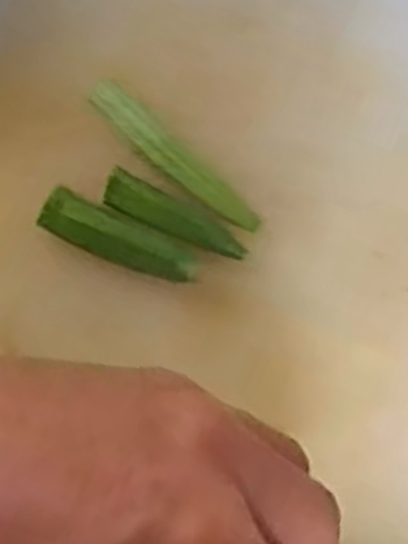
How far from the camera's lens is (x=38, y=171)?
0.391 meters

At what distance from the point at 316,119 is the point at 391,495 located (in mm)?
172

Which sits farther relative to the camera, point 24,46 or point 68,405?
point 24,46

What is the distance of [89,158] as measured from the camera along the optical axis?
398mm

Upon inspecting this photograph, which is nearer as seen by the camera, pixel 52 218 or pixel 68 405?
pixel 68 405

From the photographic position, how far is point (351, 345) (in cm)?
38.7

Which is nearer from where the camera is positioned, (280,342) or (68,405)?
(68,405)

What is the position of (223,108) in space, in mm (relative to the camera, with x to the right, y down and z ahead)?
(10, -79, 417)

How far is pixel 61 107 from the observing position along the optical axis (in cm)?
39.9

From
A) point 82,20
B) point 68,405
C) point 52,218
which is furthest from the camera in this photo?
point 82,20

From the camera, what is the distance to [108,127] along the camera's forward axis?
0.402m

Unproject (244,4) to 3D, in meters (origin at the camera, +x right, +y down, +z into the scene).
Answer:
(0.021, -0.135, 0.432)

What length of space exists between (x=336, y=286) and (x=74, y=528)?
21.3 cm

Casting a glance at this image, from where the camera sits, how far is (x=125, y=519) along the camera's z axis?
21.1cm

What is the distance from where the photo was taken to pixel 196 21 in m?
0.425

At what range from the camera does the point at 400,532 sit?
360 millimetres

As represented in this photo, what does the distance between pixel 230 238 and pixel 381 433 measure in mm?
102

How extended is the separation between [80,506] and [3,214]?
200mm

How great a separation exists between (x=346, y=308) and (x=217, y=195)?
7.5 centimetres

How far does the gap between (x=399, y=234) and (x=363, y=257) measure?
0.068 ft

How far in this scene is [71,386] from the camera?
9.25 inches

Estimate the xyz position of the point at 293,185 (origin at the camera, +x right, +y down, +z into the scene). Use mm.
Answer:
(42, -41, 411)

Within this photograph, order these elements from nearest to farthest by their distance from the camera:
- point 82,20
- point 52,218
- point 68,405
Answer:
point 68,405
point 52,218
point 82,20
